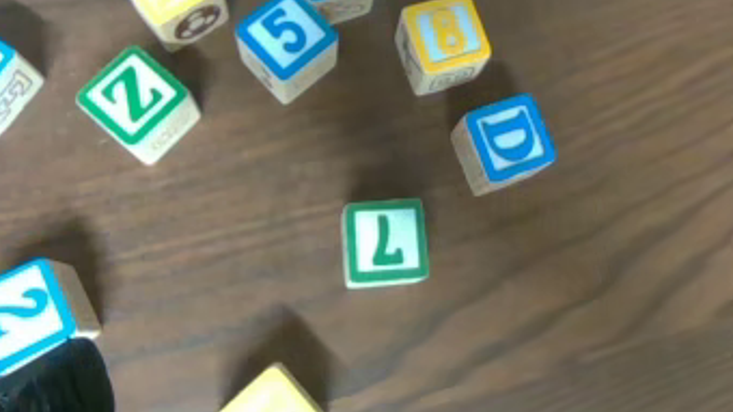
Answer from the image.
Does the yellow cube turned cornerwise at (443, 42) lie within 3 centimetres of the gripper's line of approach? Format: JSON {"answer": true}
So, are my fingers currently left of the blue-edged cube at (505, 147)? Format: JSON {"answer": true}
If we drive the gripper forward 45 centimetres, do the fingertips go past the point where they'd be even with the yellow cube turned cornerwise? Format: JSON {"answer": true}
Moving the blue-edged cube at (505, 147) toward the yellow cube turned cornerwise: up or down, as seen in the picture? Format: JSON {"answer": "up"}
